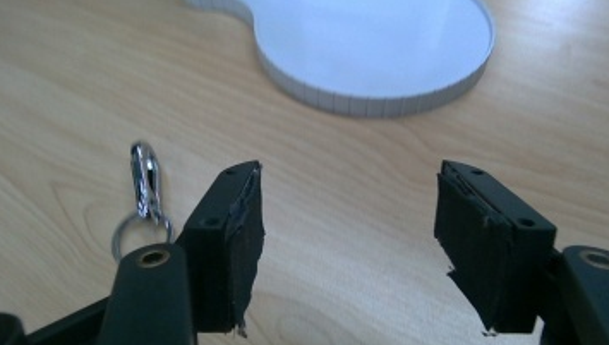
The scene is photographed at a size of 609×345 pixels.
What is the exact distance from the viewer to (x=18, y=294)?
0.577 ft

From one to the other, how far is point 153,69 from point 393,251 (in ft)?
0.673

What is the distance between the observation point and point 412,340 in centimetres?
15.3

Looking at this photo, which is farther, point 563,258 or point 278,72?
point 278,72

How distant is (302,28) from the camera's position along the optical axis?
10.35 inches

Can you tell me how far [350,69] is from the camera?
234 mm

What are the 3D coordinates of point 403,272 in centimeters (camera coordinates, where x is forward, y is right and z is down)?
(17.0, 4.6, 4.6)

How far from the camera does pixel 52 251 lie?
0.188 metres

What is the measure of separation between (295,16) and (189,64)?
8.5 centimetres

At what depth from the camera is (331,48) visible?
24.8 cm

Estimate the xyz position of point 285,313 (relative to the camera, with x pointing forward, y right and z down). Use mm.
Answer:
(163, -8, 61)

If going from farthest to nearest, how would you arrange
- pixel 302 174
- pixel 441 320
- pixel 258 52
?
pixel 258 52 → pixel 302 174 → pixel 441 320

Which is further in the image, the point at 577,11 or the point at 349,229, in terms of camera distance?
the point at 577,11

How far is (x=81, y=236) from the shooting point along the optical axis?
192mm

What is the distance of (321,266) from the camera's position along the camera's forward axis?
174 millimetres

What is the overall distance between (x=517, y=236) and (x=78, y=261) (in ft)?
0.626

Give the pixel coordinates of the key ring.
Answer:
(143, 196)

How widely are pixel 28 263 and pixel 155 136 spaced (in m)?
0.090
